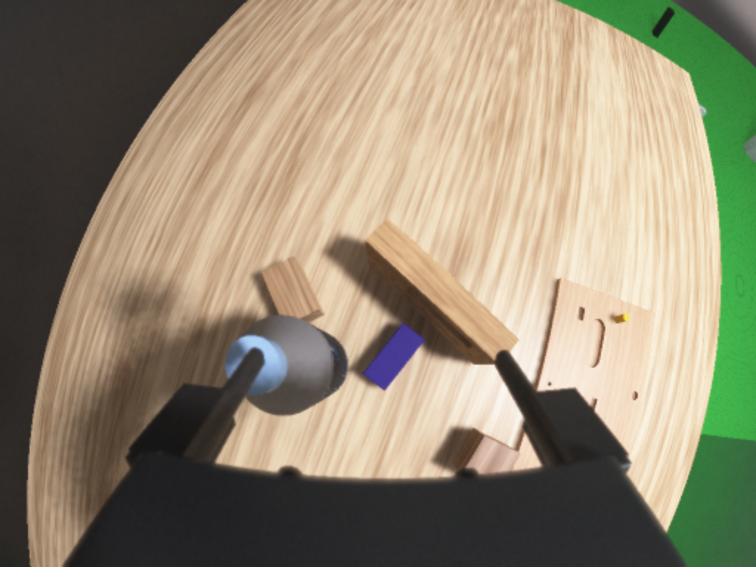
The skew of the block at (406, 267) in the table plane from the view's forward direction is 42 degrees.
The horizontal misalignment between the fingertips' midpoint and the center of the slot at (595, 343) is 9 in.
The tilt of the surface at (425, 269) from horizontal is 0 degrees.
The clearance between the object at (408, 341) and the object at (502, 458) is 4 in.
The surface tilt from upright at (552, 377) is 89 degrees.
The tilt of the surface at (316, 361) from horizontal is 59 degrees.
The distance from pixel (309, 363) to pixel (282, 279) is 5 in.
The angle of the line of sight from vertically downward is 13 degrees.
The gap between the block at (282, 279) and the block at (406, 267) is 2 in.
